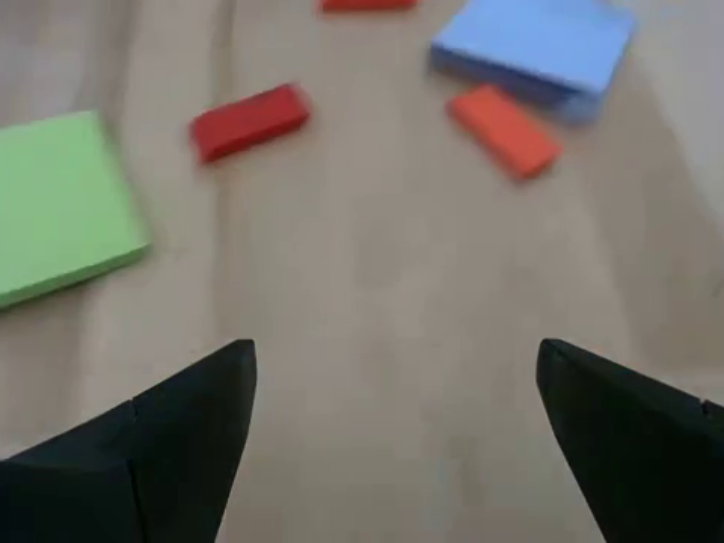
The distance between the lens and the spot at pixel x=261, y=460 is 0.147 m.
The camera is separated from the red block seen at x=252, y=121 by 0.200 m.
Comparing the spot at pixel x=353, y=397 and the spot at pixel x=560, y=150, the smaller distance from the camera belongs to the spot at pixel x=353, y=397.
The scene depth at the spot at pixel x=29, y=252 is 0.165 m.
